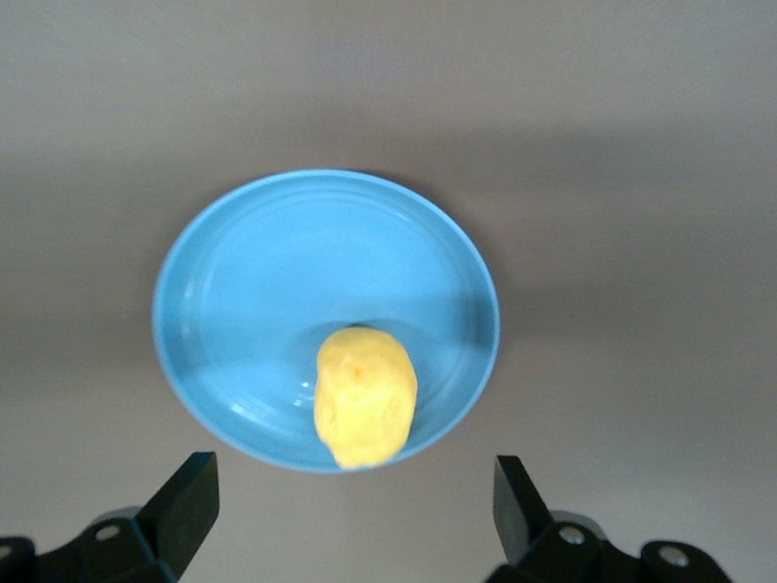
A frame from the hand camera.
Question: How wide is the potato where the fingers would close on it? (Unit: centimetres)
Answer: 6.0 cm

